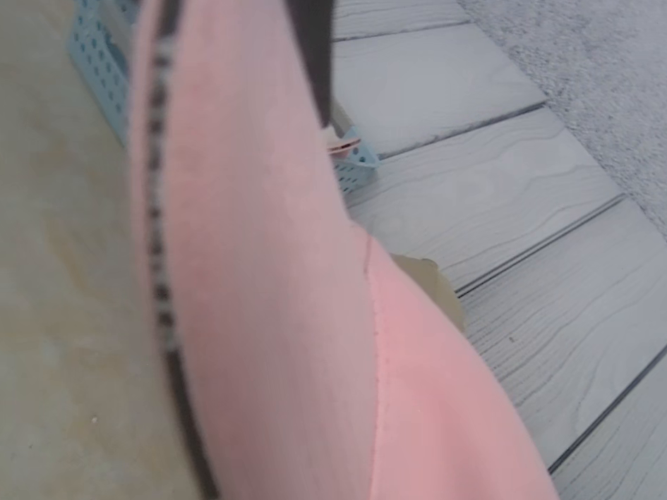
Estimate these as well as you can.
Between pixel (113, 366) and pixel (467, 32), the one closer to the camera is pixel (113, 366).
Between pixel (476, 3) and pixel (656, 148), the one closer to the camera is pixel (656, 148).
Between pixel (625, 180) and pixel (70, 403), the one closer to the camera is pixel (70, 403).
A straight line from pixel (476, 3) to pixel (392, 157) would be 20.8 centimeters long.
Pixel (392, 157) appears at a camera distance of 59.0 centimeters.
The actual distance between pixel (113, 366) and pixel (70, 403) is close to 3.4 centimeters.
